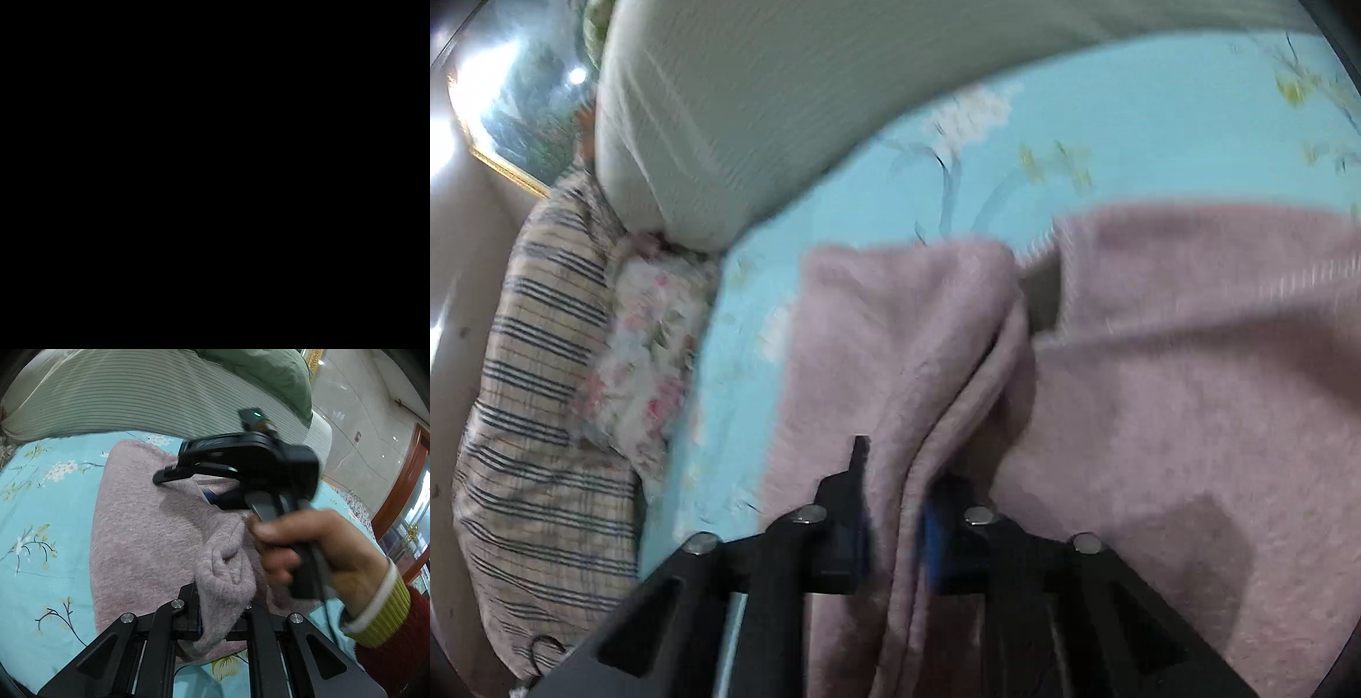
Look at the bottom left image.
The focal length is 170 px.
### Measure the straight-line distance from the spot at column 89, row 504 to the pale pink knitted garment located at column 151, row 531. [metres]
0.138 m.

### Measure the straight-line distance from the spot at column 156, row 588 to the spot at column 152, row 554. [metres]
0.029 m.

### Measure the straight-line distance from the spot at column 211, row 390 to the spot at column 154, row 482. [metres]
0.368 m.

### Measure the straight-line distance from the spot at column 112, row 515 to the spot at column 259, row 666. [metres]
0.153 m.

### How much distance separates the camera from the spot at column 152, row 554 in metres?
0.132 m.

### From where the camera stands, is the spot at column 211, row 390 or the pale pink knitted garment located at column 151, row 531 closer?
The pale pink knitted garment located at column 151, row 531.

